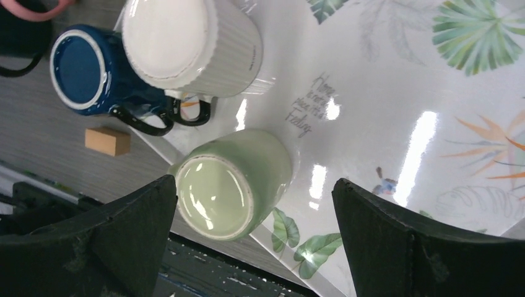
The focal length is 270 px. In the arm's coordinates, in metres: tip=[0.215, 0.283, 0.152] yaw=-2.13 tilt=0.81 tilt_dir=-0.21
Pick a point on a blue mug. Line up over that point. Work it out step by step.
Blue mug: at (99, 86)
Spot straight below the gripper: (299, 154)
Gap right in the image ≈ -0.161 m
Gap up in the image ≈ 0.065 m
Image right, in the arm's axes = (cos(yaw), sin(yaw)) = (cos(-2.13), sin(-2.13)) = (-0.531, -0.848)
Image up, in the arm's axes = (-sin(yaw), cos(yaw)) = (0.848, -0.531)
Move = gap right × image right + gap up × image up = -0.161 × (-0.531, -0.848) + 0.065 × (0.848, -0.531) = (0.141, 0.102) m
Goal = tip + move = (0.215, 0.283) + (0.141, 0.102) = (0.356, 0.385) m
Distance to move = √(0.141² + 0.102²) = 0.174 m
Lined up before the move (within 0.02 m)? 0.174 ≥ 0.02, so no
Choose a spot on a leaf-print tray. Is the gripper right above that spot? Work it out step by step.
Leaf-print tray: at (385, 93)
Spot straight below the gripper: (299, 154)
Gap right in the image ≈ 0.077 m
Gap up in the image ≈ 0.059 m
Image right, in the arm's axes = (cos(yaw), sin(yaw)) = (cos(-2.13), sin(-2.13)) = (-0.531, -0.848)
Image up, in the arm's axes = (-sin(yaw), cos(yaw)) = (0.848, -0.531)
Move = gap right × image right + gap up × image up = 0.077 × (-0.531, -0.848) + 0.059 × (0.848, -0.531) = (0.009, -0.097) m
Goal = tip + move = (0.215, 0.283) + (0.009, -0.097) = (0.224, 0.186) m
Distance to move = √(0.009² + (-0.097)²) = 0.097 m
Lined up (within 0.02 m)? 0.097 ≥ 0.02, so no
